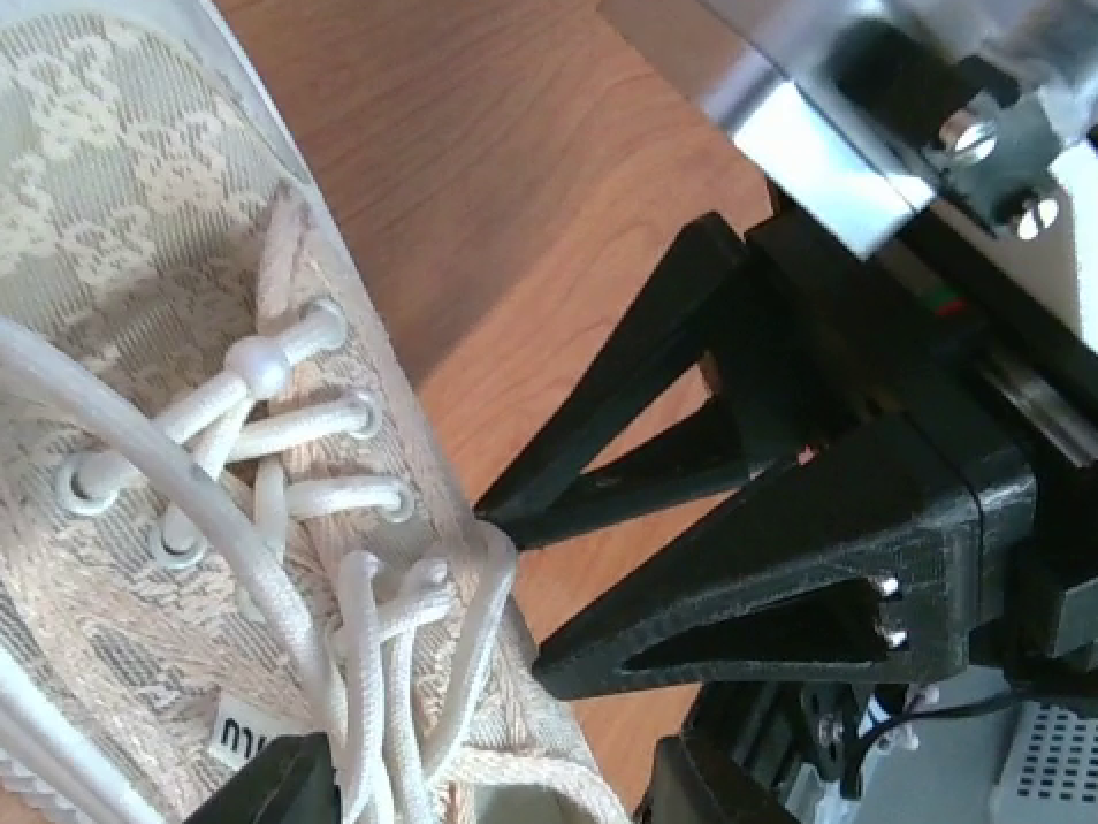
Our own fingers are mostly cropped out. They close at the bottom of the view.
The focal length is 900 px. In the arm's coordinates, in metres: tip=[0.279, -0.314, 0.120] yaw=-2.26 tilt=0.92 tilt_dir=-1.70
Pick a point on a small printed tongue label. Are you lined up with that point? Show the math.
Small printed tongue label: pixel (245, 728)
Going straight down, the gripper lands at: (216, 702)
Offset right in the picture ≈ 0.004 m
Offset up in the picture ≈ -0.005 m
Picture right, in the arm's axes = (cos(yaw), sin(yaw)) = (cos(-2.26), sin(-2.26)) = (-0.636, -0.772)
Picture up, in the arm's axes = (-sin(yaw), cos(yaw)) = (0.772, -0.636)
Move = offset right * picture right + offset up * picture up = 0.004 * (-0.636, -0.772) + (-0.005) * (0.772, -0.636) = (-0.006, 0.000) m
Target = tip + move = (0.279, -0.314) + (-0.006, 0.000) = (0.273, -0.314) m
Distance to move = sqrt((-0.006)^2 + 0.000^2) = 0.006 m
Lined up (within 0.02 m)? 0.006 < 0.02, so yes
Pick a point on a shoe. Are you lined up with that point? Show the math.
Shoe: pixel (49, 231)
Going straight down, the gripper lands at: (216, 702)
Offset right in the picture ≈ -0.018 m
Offset up in the picture ≈ 0.069 m
Picture right, in the arm's axes = (cos(yaw), sin(yaw)) = (cos(-2.26), sin(-2.26)) = (-0.636, -0.772)
Picture up, in the arm's axes = (-sin(yaw), cos(yaw)) = (0.772, -0.636)
Move = offset right * picture right + offset up * picture up = -0.018 * (-0.636, -0.772) + 0.069 * (0.772, -0.636) = (0.065, -0.030) m
Target = tip + move = (0.279, -0.314) + (0.065, -0.030) = (0.344, -0.344) m
Distance to move = sqrt(0.065^2 + (-0.030)^2) = 0.072 m
Lined up (within 0.02 m)? 0.072 >= 0.02, so no
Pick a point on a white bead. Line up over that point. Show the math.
White bead: pixel (258, 360)
Going straight down, the gripper lands at: (216, 702)
Offset right in the picture ≈ 0.004 m
Offset up in the picture ≈ 0.050 m
Picture right, in the arm's axes = (cos(yaw), sin(yaw)) = (cos(-2.26), sin(-2.26)) = (-0.636, -0.772)
Picture up, in the arm's axes = (-sin(yaw), cos(yaw)) = (0.772, -0.636)
Move = offset right * picture right + offset up * picture up = 0.004 * (-0.636, -0.772) + 0.050 * (0.772, -0.636) = (0.036, -0.035) m
Target = tip + move = (0.279, -0.314) + (0.036, -0.035) = (0.315, -0.349) m
Distance to move = sqrt(0.036^2 + (-0.035)^2) = 0.050 m
Lined up before the move (within 0.02 m)? 0.050 >= 0.02, so no
